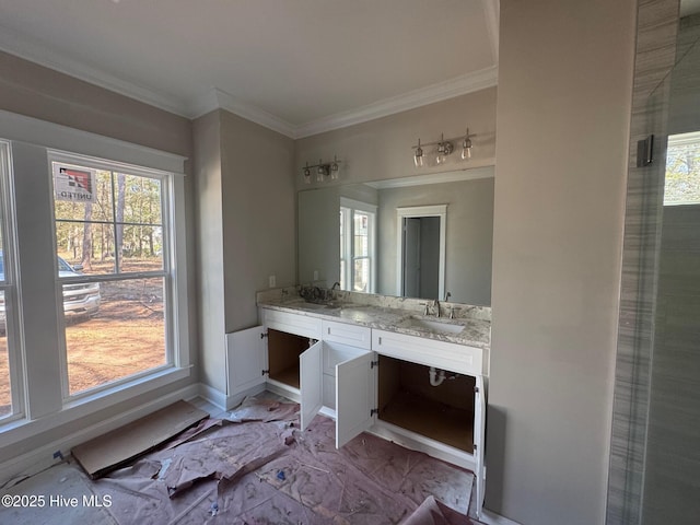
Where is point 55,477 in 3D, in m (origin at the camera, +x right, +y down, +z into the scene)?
(-1.82, 1.33, 1.81)

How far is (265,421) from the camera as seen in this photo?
238 cm

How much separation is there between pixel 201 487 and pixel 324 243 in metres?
2.11

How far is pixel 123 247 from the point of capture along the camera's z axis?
7.59ft

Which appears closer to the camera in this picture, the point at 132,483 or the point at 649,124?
the point at 649,124

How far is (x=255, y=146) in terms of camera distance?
2.69 meters

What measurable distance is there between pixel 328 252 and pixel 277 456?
179 centimetres

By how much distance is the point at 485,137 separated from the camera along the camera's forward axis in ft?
6.92

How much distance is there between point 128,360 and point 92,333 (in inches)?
14.2

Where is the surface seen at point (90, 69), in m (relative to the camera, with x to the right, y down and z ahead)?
(-1.76, -1.30, 1.98)

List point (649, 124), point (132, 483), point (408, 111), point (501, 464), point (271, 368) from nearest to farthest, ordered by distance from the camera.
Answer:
point (649, 124) → point (501, 464) → point (132, 483) → point (408, 111) → point (271, 368)

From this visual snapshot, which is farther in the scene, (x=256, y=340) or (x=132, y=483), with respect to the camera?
(x=256, y=340)

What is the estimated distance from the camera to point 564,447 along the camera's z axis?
1302mm

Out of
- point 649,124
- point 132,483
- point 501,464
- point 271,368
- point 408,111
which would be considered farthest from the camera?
point 271,368

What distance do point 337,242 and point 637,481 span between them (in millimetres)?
2443

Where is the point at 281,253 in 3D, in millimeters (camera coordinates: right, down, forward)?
(-704, -96, 3018)

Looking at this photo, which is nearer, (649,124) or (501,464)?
(649,124)

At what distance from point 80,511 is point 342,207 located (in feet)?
8.81

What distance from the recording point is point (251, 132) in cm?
264

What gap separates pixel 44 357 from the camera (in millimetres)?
1902

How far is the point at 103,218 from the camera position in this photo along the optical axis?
2.21 meters

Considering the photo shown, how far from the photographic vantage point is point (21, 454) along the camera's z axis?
1.81 m

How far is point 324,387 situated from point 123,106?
2.65m
